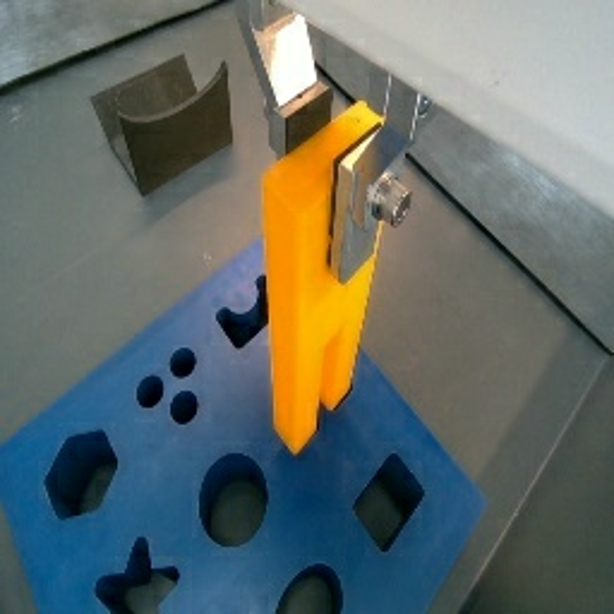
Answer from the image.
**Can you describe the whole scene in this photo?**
A robot gripper holds an orange, two-pronged piece above a blue board with cut-outs of several shapes. The board lies on a grey surface, and a separate metallic-looking piece with a curved cut-out stands beyond it.

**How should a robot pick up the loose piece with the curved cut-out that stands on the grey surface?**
Grip its flat sides gently.

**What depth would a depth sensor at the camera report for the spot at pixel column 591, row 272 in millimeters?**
Around 361 mm.

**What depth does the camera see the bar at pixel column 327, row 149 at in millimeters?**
Around 126 mm.

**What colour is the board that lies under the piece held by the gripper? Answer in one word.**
Blue

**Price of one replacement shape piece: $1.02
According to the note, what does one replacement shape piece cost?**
One replacement shape piece costs $1.02.

